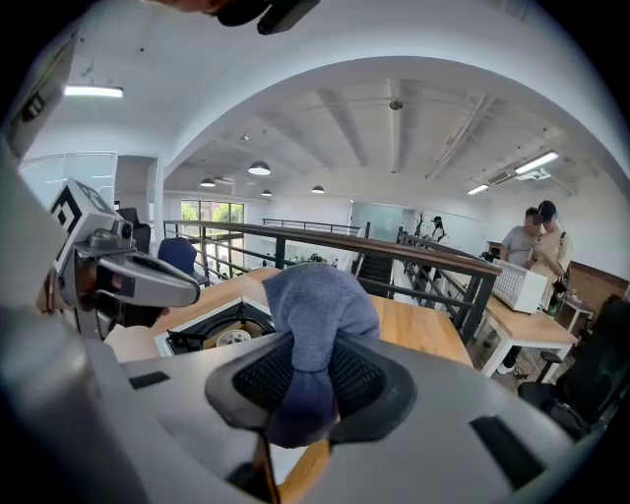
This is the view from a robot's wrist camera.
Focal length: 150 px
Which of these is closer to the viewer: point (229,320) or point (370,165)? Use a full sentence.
Between point (370,165) and point (229,320), the nearer to the camera turns out to be point (229,320).
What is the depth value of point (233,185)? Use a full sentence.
Point (233,185) sits 505 centimetres from the camera.
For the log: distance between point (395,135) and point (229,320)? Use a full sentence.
A straight line from point (395,135) to point (229,320) would be 448 centimetres long.
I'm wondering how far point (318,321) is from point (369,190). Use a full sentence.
The direct distance between point (369,190) and point (318,321) works out to 643 centimetres.
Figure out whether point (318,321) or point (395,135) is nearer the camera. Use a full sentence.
Looking at point (395,135) and point (318,321), the camera sits closer to point (318,321).
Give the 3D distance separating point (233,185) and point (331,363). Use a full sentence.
The distance of point (233,185) from point (331,363) is about 654 centimetres.
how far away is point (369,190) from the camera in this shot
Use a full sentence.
The distance from the camera to point (369,190) is 548 centimetres.
